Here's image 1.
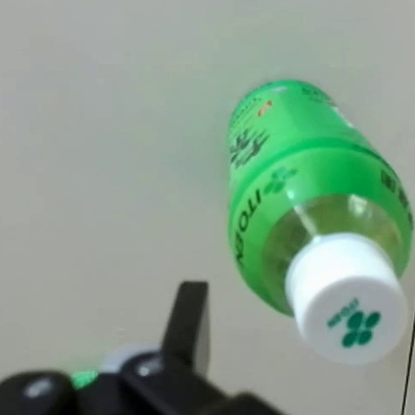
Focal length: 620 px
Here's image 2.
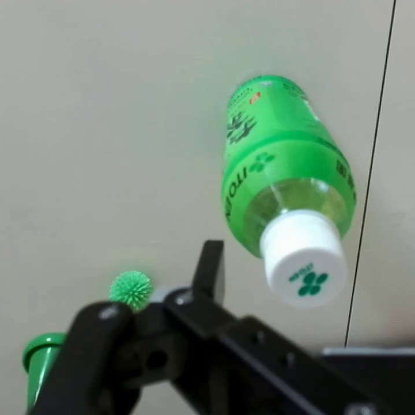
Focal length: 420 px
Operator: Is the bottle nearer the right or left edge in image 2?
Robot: right
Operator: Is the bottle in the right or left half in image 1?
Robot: right
